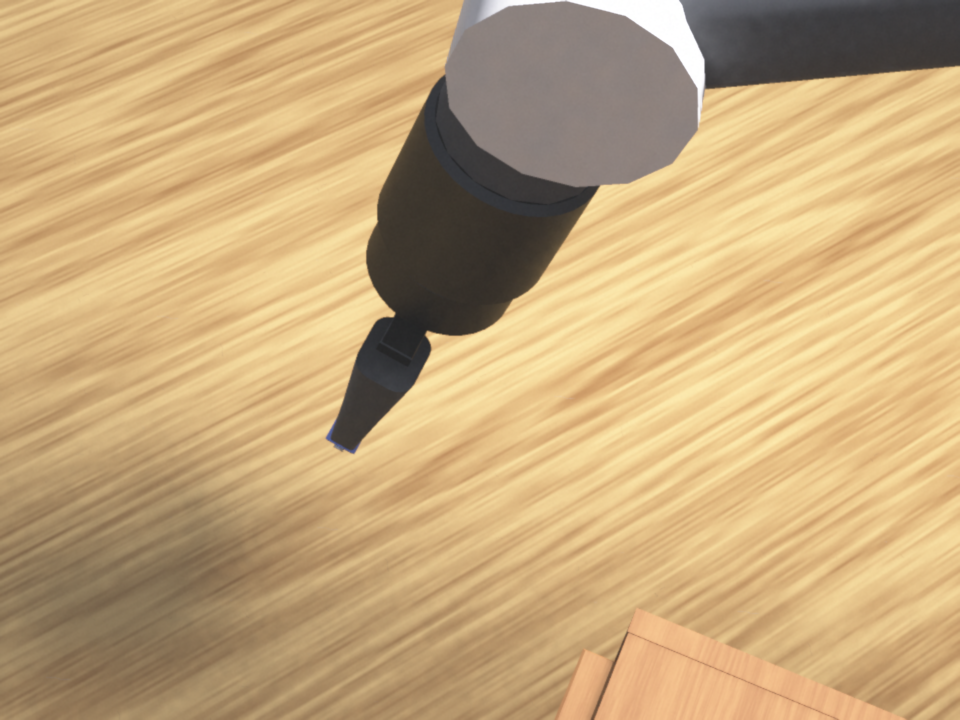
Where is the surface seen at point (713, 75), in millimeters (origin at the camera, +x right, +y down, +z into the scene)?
(74, -90, 627)

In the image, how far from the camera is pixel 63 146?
1.12 m

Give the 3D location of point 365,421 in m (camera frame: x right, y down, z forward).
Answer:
(-0.045, 0.024, 0.792)

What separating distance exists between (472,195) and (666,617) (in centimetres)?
37.6

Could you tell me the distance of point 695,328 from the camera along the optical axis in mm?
1110

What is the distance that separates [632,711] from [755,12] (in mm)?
226

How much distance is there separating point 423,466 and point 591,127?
42.3 centimetres

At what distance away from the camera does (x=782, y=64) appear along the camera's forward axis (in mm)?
617

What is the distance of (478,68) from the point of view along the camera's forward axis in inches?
24.57

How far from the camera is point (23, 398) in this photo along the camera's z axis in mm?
1023

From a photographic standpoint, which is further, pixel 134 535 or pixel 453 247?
pixel 134 535

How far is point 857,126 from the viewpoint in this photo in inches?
47.92

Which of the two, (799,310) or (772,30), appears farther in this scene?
(799,310)

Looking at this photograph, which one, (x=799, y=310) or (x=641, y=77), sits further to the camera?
(x=799, y=310)

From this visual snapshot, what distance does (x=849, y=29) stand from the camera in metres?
0.60

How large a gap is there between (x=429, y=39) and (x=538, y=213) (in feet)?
1.76

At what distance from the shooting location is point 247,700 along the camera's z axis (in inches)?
37.17

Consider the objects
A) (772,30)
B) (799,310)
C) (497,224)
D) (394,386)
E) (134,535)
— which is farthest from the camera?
(799,310)

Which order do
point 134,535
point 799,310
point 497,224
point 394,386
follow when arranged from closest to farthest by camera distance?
point 497,224 < point 394,386 < point 134,535 < point 799,310

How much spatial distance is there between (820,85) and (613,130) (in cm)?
63.0

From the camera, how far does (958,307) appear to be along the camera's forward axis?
1145 mm

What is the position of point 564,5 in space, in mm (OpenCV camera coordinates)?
(25, -106, 596)

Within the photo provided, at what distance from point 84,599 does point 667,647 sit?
0.39 metres
